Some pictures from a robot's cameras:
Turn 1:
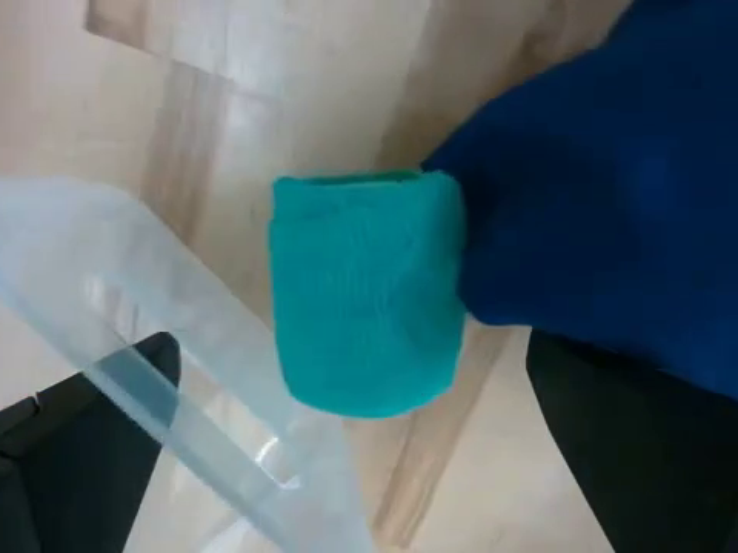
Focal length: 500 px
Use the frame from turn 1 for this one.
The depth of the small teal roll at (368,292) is ten centimetres.
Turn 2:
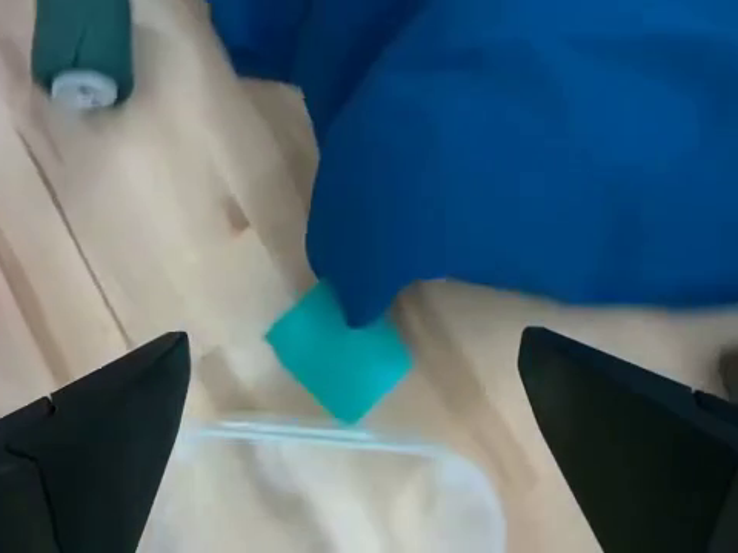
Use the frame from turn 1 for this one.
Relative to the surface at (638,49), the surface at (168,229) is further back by four centimetres.
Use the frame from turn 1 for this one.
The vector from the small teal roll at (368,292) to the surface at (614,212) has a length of five centimetres.
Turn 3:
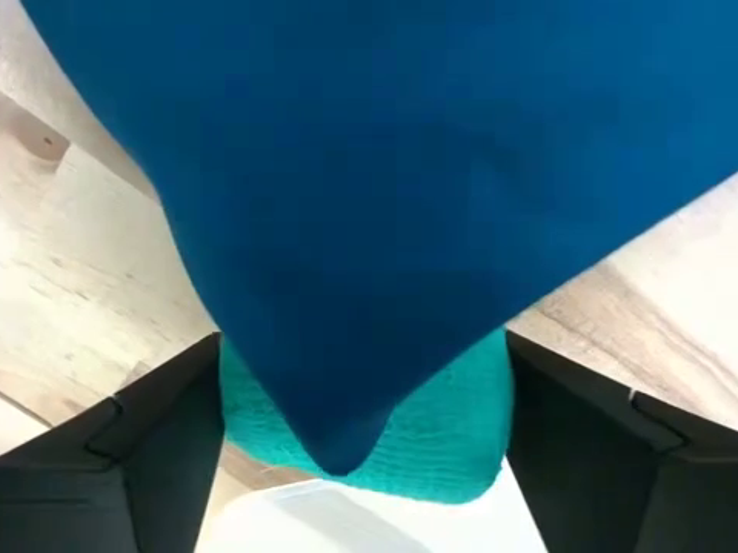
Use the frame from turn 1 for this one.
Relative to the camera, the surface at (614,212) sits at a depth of nine centimetres.
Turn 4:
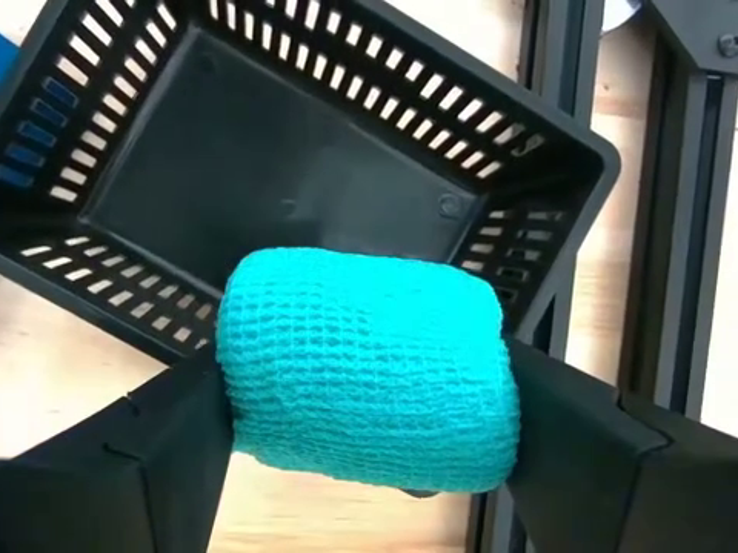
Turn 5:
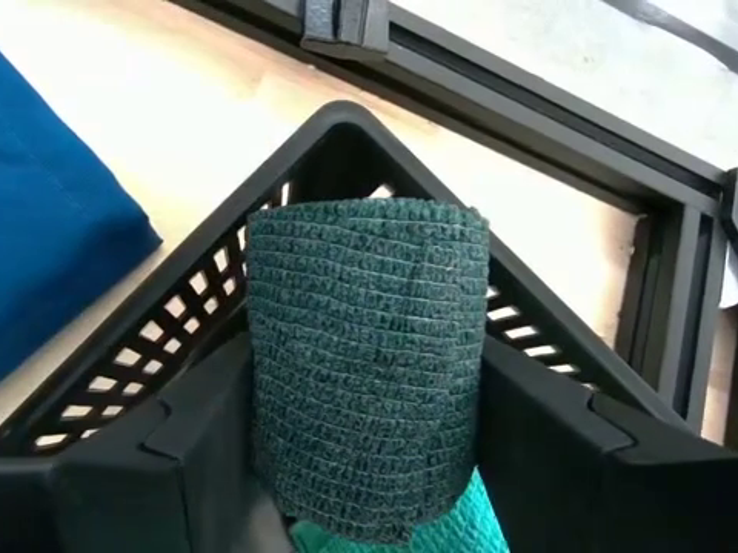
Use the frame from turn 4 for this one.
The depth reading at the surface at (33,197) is fourteen centimetres.
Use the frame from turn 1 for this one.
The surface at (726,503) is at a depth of seven centimetres.
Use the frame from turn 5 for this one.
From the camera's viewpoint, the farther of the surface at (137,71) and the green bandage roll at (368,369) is the surface at (137,71).
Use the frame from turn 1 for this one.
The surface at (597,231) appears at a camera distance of nine centimetres.
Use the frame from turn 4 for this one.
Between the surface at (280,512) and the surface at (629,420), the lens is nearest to the surface at (629,420).
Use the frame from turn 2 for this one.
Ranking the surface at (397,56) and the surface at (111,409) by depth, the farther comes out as the surface at (397,56).
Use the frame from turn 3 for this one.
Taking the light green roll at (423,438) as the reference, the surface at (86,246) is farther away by four centimetres.
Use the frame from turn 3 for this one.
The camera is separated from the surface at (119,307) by thirteen centimetres.
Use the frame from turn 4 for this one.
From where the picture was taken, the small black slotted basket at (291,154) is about eighteen centimetres away.
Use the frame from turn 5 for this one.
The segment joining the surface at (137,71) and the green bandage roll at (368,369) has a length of twelve centimetres.
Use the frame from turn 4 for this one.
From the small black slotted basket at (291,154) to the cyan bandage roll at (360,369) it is twelve centimetres.
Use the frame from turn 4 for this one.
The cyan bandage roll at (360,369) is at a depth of eight centimetres.
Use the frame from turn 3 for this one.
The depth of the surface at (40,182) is twelve centimetres.
